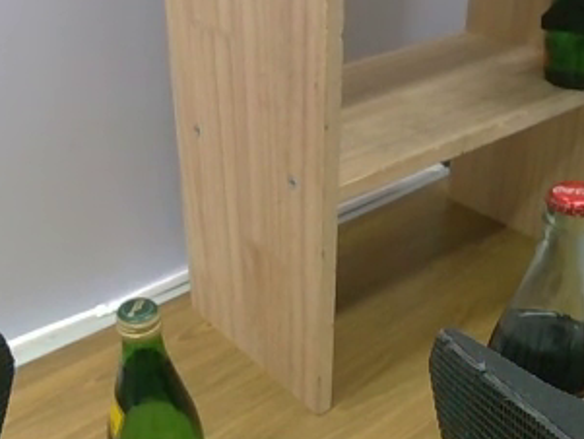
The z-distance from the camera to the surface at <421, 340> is 731 mm.
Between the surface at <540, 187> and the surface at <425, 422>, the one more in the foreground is the surface at <425, 422>.
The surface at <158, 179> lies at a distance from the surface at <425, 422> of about 352 mm.
